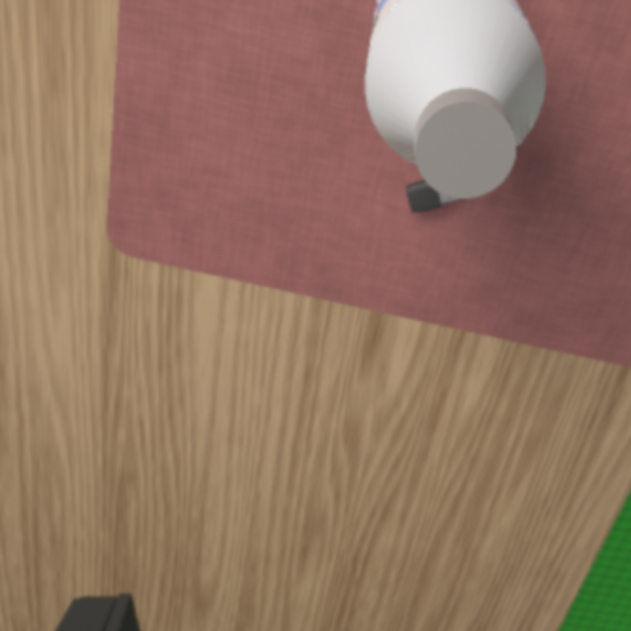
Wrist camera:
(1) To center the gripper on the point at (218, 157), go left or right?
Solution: My answer: left.
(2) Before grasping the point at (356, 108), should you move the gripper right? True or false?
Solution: False
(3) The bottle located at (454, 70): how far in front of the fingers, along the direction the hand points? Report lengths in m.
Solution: 0.184 meters along the approach axis.
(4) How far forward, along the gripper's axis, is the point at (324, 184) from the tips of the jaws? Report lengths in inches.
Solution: Around 14.3 inches to go.
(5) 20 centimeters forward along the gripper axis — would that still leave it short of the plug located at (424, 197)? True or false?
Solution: True
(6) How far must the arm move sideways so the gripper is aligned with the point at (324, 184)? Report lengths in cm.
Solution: It's 5.4 centimeters to the left.
